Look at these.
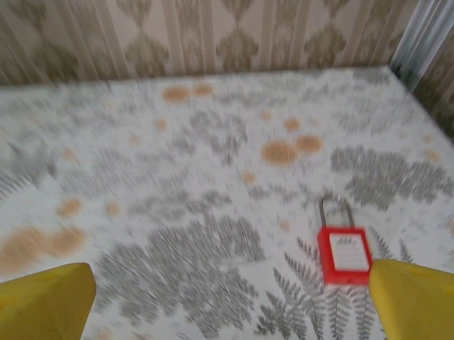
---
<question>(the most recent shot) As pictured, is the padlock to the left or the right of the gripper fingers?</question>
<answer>right</answer>
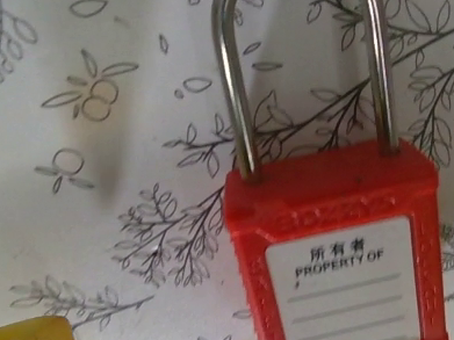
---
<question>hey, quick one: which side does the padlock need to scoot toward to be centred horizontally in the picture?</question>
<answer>left</answer>
